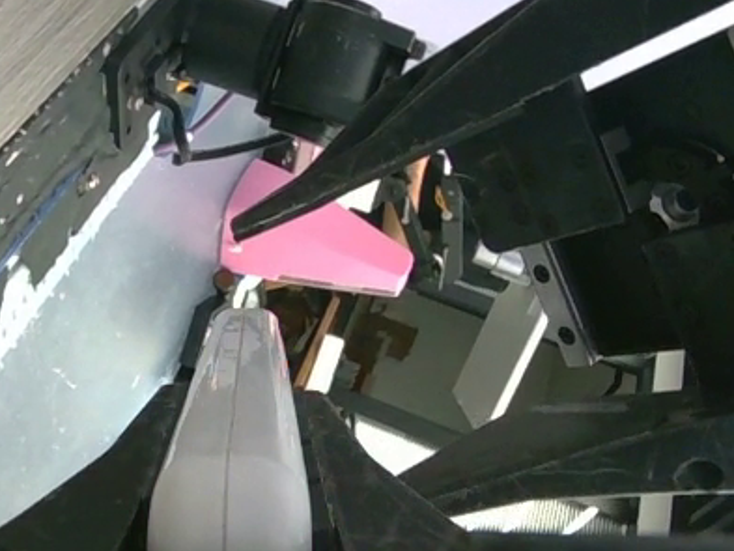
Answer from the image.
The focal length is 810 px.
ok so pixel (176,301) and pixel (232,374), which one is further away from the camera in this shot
Pixel (176,301), it's more distant.
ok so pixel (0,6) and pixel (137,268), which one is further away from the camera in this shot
Pixel (137,268), it's more distant.
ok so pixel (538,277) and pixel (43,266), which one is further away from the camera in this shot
Pixel (43,266), it's more distant.
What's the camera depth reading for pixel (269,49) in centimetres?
The camera is 50.5cm from pixel (269,49).
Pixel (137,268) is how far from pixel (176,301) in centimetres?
Looks like 15.3cm.
